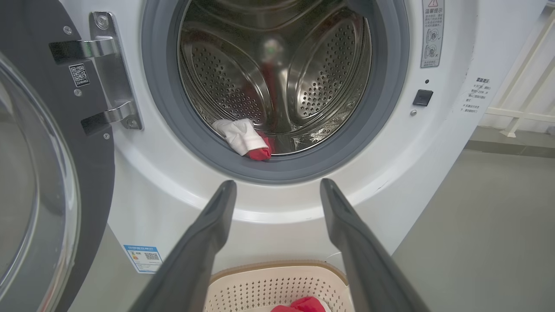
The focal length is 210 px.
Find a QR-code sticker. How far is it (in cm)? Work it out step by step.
Position in the image: (79, 74)
Opposite edges: (75, 64), (83, 86)
Span in pixels = √((83 - 75)² + (86 - 64)²) = 23 px
Actual span ≈ 2.1 cm
Depth = focal length · actual span / span in pixels = 210 · 2.1 / 23 = 19.2 cm
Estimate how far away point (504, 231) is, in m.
0.66
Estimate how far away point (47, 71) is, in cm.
16.7
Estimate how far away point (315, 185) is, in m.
0.37
